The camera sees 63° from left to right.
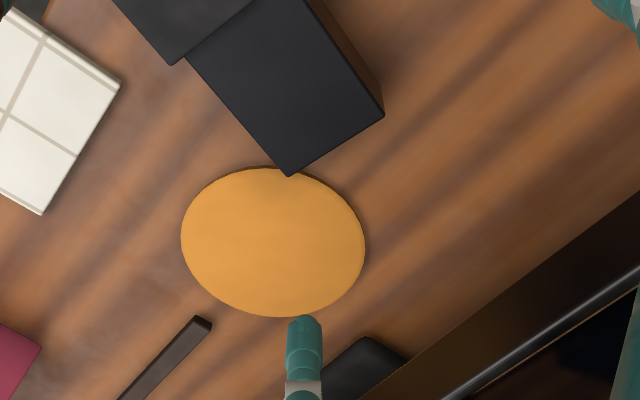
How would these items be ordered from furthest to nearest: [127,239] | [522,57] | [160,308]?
[160,308], [127,239], [522,57]

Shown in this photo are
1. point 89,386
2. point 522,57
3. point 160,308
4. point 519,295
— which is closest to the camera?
point 519,295

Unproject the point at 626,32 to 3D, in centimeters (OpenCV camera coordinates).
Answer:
(18.0, -9.8, 30.8)

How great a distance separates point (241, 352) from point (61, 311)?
158 millimetres

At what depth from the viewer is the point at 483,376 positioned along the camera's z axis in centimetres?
26.5

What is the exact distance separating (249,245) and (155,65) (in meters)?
0.14

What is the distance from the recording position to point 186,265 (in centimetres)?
41.6

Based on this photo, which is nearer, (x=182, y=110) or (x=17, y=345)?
(x=182, y=110)

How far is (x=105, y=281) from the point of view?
16.85 inches

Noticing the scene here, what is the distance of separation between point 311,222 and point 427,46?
0.14 m

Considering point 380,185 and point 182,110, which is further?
point 380,185

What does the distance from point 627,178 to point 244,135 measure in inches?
10.36

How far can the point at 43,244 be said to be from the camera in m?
0.41

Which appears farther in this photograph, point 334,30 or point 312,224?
point 312,224

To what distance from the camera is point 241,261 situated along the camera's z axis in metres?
0.40

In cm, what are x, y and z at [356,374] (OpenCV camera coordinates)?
(3.1, 14.8, 44.5)

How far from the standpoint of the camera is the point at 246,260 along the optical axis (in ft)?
1.31

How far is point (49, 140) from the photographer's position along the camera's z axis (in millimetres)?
353

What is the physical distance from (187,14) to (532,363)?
238 mm

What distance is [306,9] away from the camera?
261 mm

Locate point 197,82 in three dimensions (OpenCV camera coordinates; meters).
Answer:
(-0.078, -0.075, 0.335)

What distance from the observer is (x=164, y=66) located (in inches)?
13.01

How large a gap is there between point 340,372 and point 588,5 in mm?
327
